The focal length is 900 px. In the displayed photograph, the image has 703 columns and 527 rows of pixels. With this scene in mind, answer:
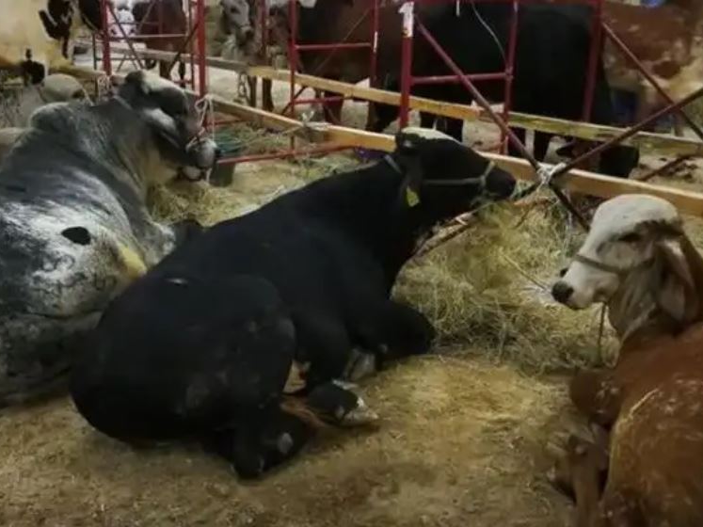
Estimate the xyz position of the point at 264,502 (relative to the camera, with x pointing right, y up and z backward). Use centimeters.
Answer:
(-29, -79, -298)

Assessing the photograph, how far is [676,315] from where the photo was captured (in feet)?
10.2

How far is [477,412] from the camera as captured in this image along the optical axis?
11.7ft

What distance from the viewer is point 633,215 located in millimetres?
3178

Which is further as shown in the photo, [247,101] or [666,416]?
[247,101]

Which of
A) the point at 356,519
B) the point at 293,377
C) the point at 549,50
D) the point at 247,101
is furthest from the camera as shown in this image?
the point at 247,101

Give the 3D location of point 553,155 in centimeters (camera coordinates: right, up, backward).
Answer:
(180, 96, -810)

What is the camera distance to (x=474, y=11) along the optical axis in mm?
7435

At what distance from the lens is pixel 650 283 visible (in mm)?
3239

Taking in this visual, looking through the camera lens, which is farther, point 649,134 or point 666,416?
point 649,134

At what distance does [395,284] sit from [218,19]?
810cm

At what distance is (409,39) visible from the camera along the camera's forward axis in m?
4.56

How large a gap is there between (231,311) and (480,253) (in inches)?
71.8

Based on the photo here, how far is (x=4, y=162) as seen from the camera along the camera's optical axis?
4.62m

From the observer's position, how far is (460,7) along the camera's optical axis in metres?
7.53

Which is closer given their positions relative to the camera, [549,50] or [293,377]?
[293,377]

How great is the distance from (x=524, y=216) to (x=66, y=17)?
5435 millimetres

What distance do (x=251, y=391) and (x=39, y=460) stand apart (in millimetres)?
838

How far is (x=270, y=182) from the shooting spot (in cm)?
715

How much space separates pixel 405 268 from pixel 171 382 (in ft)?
6.68

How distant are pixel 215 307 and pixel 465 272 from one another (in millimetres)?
1784

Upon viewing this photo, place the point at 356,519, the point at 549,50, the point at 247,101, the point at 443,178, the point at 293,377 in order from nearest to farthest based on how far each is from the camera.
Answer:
the point at 356,519 → the point at 293,377 → the point at 443,178 → the point at 549,50 → the point at 247,101

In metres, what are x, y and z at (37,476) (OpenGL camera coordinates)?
(-1.10, -0.75, -3.13)
